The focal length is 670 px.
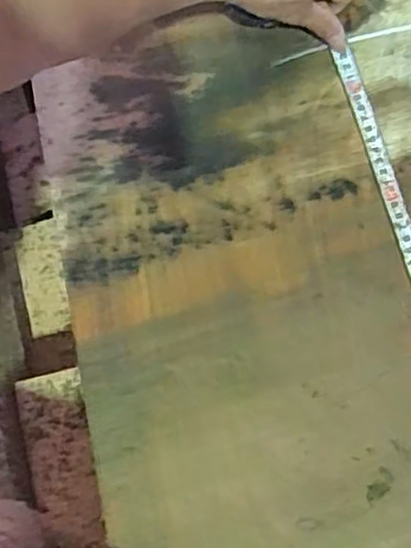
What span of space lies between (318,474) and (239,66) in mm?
339

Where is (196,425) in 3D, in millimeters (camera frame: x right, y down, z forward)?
(-4, 113, 529)

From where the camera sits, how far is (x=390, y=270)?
20.68 inches

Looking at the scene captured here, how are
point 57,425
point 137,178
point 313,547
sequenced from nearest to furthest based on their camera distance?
1. point 313,547
2. point 137,178
3. point 57,425

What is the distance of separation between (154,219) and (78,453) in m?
0.32

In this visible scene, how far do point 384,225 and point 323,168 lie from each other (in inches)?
2.75

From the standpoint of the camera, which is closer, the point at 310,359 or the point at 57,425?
the point at 310,359

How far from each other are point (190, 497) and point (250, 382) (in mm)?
92

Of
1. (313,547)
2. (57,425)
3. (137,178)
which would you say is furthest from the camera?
(57,425)

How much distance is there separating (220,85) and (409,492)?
0.36 m

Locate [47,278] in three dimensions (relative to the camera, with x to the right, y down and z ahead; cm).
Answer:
(-20.7, 0.2, 94.7)

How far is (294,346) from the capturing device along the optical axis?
529 millimetres

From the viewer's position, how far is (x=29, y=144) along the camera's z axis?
1177 millimetres

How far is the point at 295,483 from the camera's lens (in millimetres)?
513

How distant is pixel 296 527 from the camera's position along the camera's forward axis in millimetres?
509

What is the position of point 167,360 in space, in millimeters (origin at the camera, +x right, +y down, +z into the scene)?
(-27, 65, 538)

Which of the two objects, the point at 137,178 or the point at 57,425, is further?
the point at 57,425

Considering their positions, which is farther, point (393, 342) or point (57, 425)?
point (57, 425)

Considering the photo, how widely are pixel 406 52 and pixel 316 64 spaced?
0.08 m

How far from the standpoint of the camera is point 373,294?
52.5 cm

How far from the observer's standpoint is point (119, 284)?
550 millimetres

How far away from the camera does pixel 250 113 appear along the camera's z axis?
558 millimetres

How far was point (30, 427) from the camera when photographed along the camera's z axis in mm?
774
